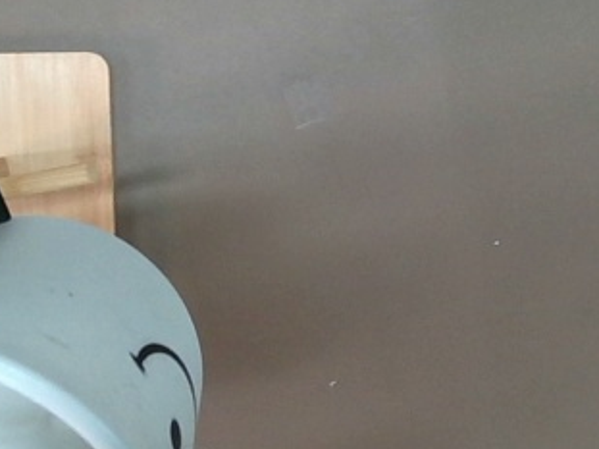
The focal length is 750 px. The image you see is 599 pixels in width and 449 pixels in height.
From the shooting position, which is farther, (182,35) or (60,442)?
(182,35)

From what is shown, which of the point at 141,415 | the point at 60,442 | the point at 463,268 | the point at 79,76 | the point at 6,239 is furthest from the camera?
the point at 463,268

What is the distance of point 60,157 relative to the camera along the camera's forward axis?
46.4 cm

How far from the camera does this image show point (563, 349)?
0.538m

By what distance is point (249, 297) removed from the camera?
50.1cm

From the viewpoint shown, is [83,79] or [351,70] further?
[351,70]

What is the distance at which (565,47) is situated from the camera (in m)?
0.505

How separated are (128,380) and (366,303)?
0.380 metres

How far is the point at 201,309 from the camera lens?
0.498m

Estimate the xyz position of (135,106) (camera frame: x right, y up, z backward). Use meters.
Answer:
(-0.106, 0.076, -0.471)

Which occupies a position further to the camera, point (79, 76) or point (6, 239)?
point (79, 76)

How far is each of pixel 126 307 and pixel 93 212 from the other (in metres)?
0.322

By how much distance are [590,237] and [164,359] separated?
429 millimetres

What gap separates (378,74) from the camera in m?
0.490

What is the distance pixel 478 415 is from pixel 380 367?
0.260 feet

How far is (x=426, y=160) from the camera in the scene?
1.653 feet

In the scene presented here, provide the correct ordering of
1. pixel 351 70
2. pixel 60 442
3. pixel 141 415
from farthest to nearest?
pixel 351 70, pixel 60 442, pixel 141 415

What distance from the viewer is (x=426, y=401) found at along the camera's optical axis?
0.530 m

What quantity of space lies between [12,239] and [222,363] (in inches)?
13.76

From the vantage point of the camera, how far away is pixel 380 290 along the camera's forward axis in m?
0.513

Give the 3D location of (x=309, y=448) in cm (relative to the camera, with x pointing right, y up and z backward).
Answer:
(0.6, -15.5, -52.3)

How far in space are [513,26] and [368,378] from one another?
0.830 ft

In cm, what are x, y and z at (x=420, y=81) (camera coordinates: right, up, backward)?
(7.8, 9.3, -49.5)
